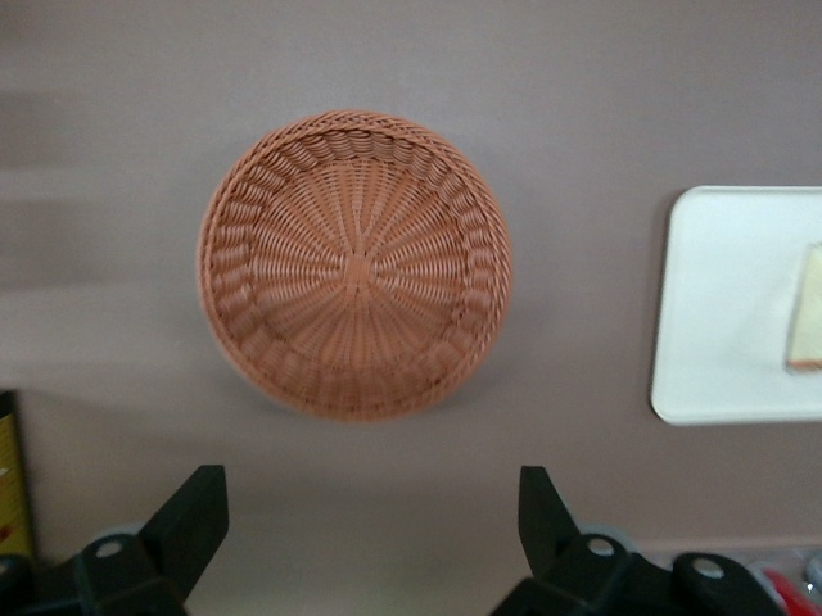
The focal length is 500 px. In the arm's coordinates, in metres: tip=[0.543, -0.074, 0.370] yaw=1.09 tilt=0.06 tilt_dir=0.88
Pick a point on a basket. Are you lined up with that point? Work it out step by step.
Basket: at (355, 262)
Where the gripper would land: (380, 303)
Error right in the image ≈ -0.026 m
Error up in the image ≈ 0.043 m
Image right, in the arm's axes = (cos(yaw), sin(yaw)) = (cos(1.09), sin(1.09)) = (0.462, 0.887)
Image up, in the arm's axes = (-sin(yaw), cos(yaw)) = (-0.887, 0.462)
Move = error right * image right + error up * image up = -0.026 * (0.462, 0.887) + 0.043 * (-0.887, 0.462) = (-0.050, -0.003) m
Goal = tip + move = (0.543, -0.074) + (-0.050, -0.003) = (0.493, -0.077) m
Length of the move = sqrt((-0.050)^2 + (-0.003)^2) = 0.050 m
Lined up (within 0.02 m)? 0.050 >= 0.02, so no
